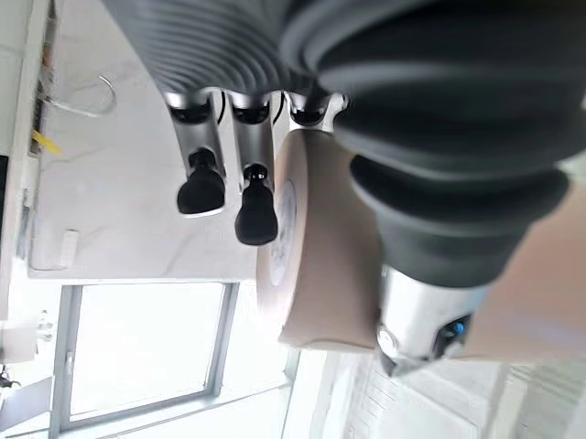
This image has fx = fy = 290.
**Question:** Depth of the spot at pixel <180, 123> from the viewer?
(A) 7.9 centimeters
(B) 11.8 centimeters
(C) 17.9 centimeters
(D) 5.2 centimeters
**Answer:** B

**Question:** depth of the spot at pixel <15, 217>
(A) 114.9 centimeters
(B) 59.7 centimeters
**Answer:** A

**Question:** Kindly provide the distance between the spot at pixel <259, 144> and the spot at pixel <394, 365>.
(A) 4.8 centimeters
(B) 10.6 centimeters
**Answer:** B

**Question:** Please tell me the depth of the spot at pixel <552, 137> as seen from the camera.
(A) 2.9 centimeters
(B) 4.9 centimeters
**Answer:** B

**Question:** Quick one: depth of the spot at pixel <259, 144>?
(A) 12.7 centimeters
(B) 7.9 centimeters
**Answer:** A

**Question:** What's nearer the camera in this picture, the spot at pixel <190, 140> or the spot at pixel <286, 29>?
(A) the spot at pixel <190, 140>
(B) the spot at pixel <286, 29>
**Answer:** B

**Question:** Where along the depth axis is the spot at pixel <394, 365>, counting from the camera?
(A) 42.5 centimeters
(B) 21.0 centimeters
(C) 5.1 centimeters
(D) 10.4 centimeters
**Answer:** D

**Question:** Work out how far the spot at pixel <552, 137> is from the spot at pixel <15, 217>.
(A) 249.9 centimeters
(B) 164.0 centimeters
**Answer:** B

